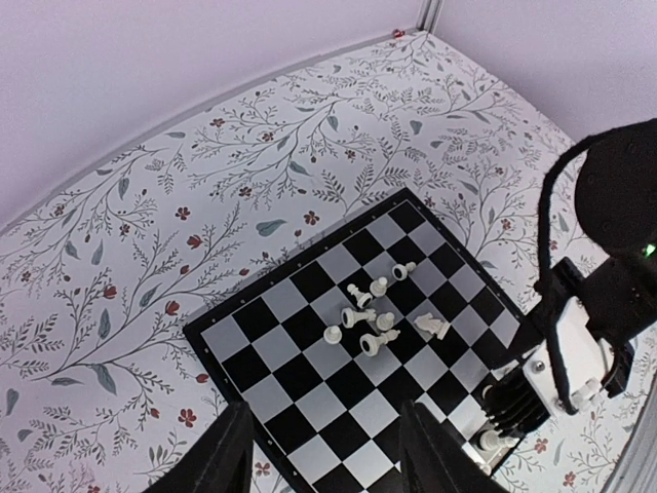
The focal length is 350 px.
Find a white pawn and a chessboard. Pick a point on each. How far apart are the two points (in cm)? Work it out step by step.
White pawn: at (352, 317), depth ≈ 29.3 cm
Chessboard: at (324, 401), depth ≈ 27.2 cm
Difference across the image ≈ 7.2 cm
Depth difference = 29.3 - 27.2 = 2.1 cm
Straight-line distance = √(difference across the image² + depth difference²) = √(7.2² + 2.1²) = 7.5 cm
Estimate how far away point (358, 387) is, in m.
0.279
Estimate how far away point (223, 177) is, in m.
0.391
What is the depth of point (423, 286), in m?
0.331
